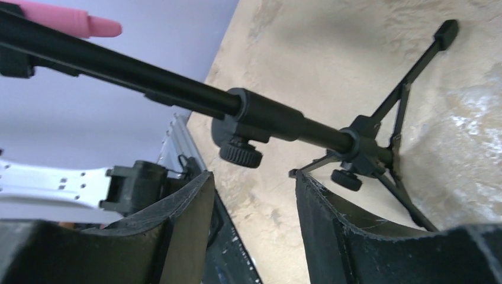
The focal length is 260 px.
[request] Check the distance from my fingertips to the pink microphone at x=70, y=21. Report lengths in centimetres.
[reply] about 30.9 cm
